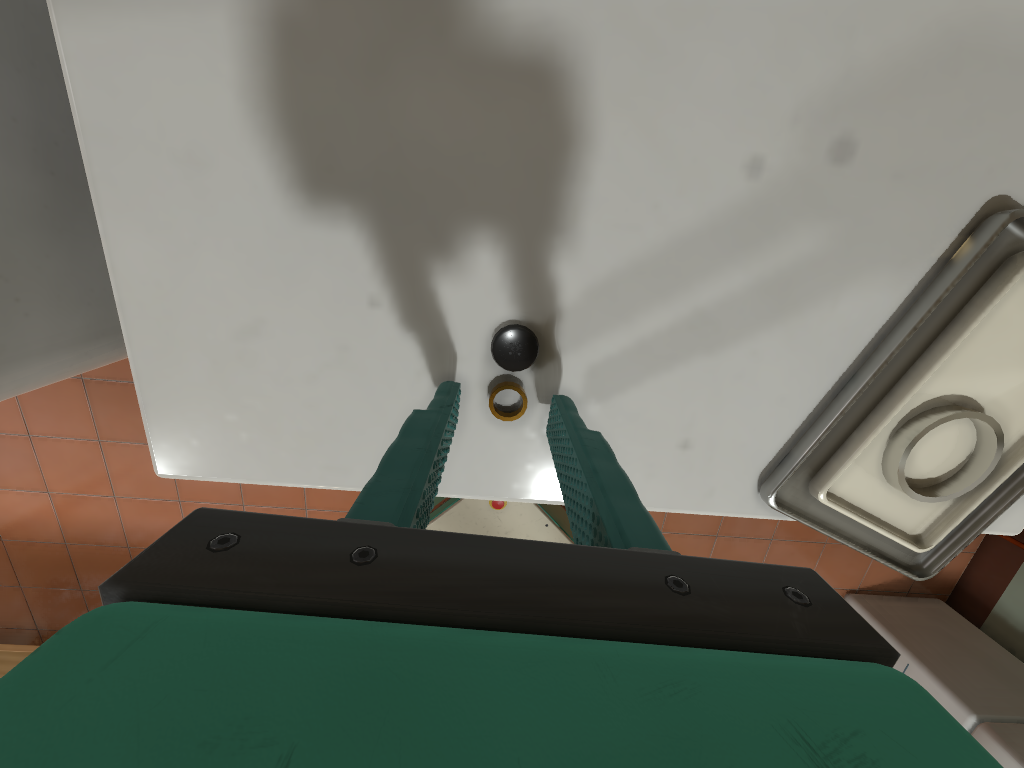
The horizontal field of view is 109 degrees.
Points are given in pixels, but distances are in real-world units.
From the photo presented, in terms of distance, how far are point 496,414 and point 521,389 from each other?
2.1 cm

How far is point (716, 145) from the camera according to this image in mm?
184

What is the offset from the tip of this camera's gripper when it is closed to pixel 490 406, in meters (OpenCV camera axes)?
(-0.008, 0.000, 0.009)

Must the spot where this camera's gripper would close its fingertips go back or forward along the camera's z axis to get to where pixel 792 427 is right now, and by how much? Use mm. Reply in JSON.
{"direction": "forward", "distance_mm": 26}

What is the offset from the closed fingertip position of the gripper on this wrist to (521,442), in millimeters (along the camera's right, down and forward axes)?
(10, 23, 25)

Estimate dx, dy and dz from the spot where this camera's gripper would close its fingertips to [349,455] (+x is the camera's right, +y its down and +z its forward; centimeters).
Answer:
(-9.8, 3.1, 2.5)

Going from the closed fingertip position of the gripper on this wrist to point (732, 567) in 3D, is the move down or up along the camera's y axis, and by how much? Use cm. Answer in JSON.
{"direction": "down", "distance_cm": 2.5}

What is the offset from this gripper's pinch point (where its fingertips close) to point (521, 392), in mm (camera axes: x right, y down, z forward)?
(10, -9, 7)

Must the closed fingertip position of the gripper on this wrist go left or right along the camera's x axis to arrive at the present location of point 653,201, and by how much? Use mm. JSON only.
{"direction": "right", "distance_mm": 77}

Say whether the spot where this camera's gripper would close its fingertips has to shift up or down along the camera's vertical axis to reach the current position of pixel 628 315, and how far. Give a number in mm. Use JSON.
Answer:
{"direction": "up", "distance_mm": 52}

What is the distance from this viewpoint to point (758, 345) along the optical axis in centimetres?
21.6

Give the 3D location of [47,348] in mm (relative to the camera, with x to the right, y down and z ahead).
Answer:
(-328, -25, 261)

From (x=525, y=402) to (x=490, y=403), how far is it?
0.067 feet

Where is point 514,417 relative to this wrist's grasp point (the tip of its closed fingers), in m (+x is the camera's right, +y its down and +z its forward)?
(0.006, 0.006, 0.012)

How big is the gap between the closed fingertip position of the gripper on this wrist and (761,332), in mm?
155

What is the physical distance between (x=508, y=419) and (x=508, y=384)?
0.85 inches

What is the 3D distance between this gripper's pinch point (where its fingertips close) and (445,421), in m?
0.061

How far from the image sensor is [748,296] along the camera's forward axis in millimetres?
208

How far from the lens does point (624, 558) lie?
0.245 ft

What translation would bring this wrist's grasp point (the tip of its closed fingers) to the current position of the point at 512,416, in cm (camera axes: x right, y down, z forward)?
(0.5, 0.6, 1.2)
